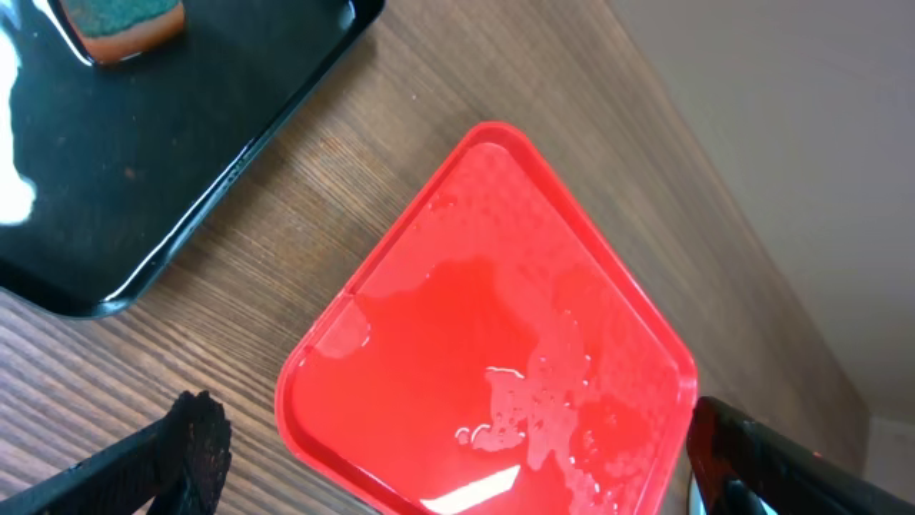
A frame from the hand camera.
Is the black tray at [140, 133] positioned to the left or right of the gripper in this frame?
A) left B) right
A

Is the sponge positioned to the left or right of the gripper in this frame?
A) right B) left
B

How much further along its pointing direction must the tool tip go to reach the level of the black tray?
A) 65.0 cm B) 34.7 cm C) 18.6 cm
C

